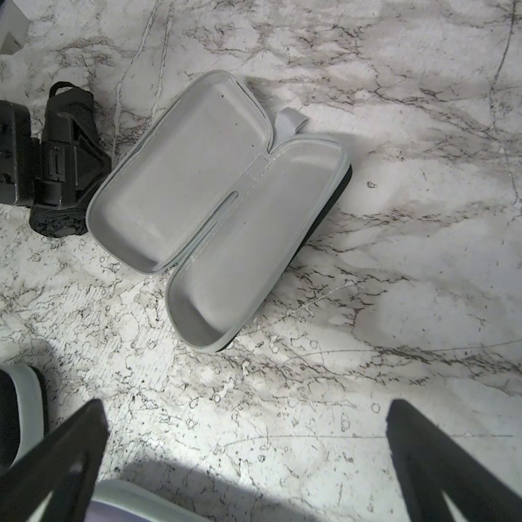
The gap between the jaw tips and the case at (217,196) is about eight inches.
